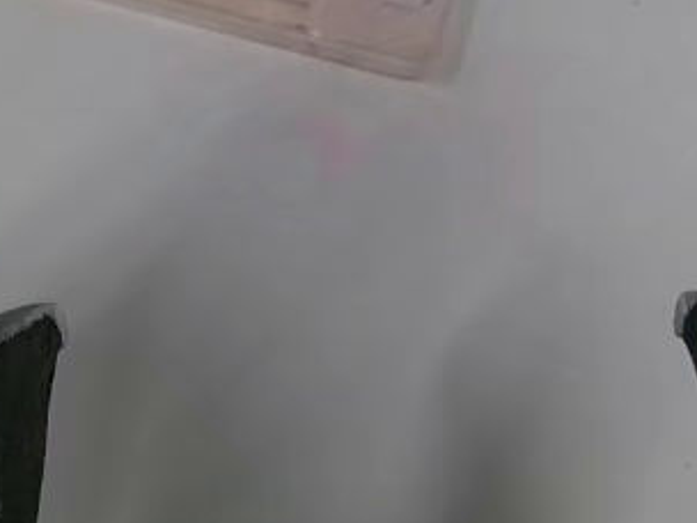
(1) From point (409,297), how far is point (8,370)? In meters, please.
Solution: 0.124 m.
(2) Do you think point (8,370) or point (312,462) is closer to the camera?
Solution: Point (8,370).
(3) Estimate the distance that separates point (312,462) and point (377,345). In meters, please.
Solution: 0.030 m.
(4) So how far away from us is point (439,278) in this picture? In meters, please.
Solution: 0.202 m.
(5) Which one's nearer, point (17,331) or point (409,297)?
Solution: Point (17,331).
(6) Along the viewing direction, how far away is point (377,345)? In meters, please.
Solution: 0.190 m.
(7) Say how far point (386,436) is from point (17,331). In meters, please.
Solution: 0.102 m.
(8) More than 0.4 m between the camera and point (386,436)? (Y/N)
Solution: N.
